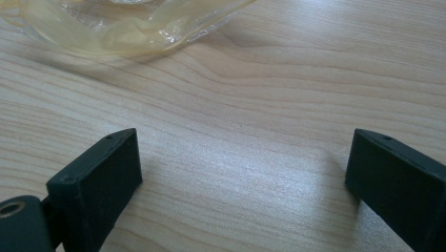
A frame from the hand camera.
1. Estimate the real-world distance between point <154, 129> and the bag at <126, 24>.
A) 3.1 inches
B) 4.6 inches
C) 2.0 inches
A
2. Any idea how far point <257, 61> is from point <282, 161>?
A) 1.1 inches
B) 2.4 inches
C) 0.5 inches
B
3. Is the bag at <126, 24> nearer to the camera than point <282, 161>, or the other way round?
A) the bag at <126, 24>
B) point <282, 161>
B
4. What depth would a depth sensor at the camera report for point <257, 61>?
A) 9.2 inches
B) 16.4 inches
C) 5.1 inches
C
